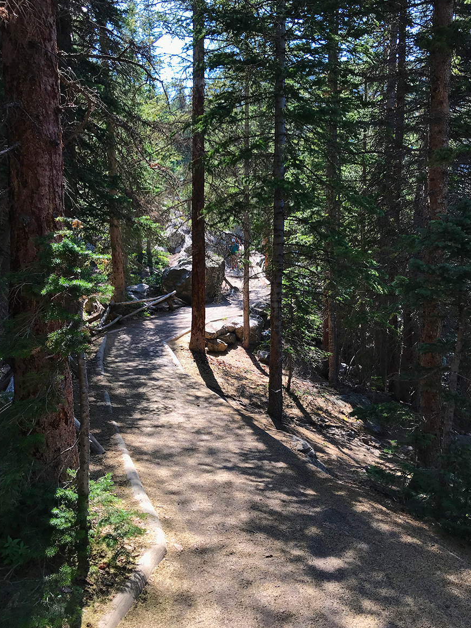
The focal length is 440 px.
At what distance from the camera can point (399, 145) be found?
37.6 feet

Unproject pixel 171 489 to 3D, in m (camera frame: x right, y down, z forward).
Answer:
(-0.89, 2.45, 6.20)

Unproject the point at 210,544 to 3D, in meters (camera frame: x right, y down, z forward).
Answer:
(-0.28, 2.60, 5.01)

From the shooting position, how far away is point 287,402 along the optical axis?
1373 cm

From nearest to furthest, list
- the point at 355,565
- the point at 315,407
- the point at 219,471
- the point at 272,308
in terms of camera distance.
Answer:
the point at 355,565
the point at 219,471
the point at 272,308
the point at 315,407

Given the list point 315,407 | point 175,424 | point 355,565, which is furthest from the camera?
point 315,407

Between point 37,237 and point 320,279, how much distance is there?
8.88 m

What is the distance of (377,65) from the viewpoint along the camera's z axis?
9594 mm

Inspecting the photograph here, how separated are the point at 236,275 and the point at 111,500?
1078 inches

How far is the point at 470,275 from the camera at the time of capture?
6.22 meters

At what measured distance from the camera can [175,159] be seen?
15.3 meters

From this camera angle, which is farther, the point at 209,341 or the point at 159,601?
the point at 209,341

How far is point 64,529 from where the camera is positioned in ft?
12.5

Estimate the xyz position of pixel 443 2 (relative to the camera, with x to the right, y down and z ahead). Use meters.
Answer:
(3.65, -5.46, 7.81)

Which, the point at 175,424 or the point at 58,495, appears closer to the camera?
the point at 58,495

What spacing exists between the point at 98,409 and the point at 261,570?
5.11m

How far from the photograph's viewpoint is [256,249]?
11.5m

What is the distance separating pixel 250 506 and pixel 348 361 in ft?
46.9

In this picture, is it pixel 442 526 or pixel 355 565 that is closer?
pixel 355 565

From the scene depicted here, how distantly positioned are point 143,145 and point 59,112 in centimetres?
333

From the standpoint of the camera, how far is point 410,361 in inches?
572

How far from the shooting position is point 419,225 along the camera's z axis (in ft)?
34.1

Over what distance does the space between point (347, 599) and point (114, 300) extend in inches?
601
